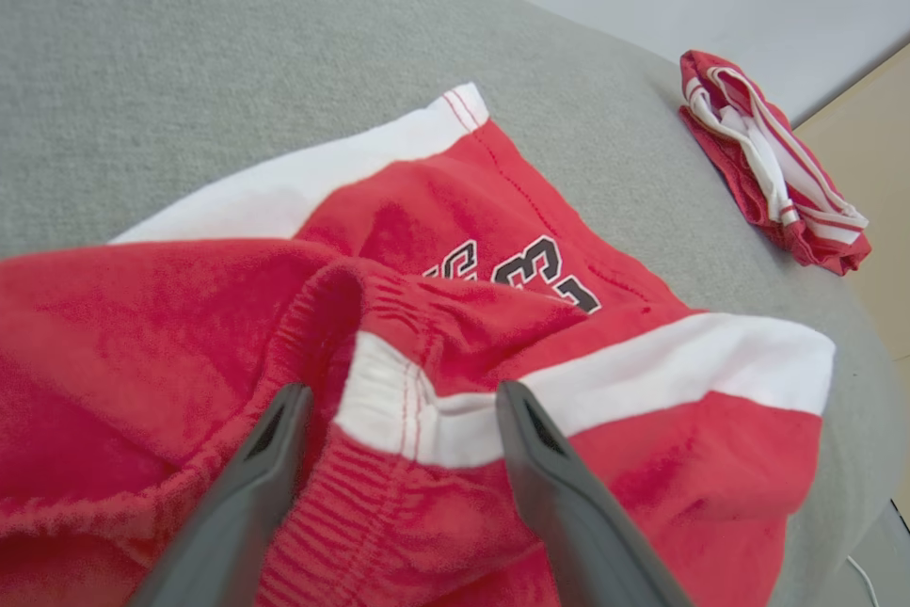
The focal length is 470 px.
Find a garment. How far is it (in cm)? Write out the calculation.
Location: (792, 203)
Edge pixels: (732, 191), (798, 139)
Size in the image = √((798 − 732)² + (191 − 139)²) = 84 px
Physical size ≈ 5.5 cm
Distance = focal length × physical size / size in the image = 470 × 5.5 / 84 = 30.8 cm
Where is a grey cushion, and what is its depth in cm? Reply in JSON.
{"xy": [6, 123], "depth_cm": 11.7}
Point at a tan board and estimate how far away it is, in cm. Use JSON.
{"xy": [902, 139], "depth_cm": 95.4}
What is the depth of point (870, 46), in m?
0.907
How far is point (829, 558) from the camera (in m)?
0.220
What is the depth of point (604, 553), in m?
0.062
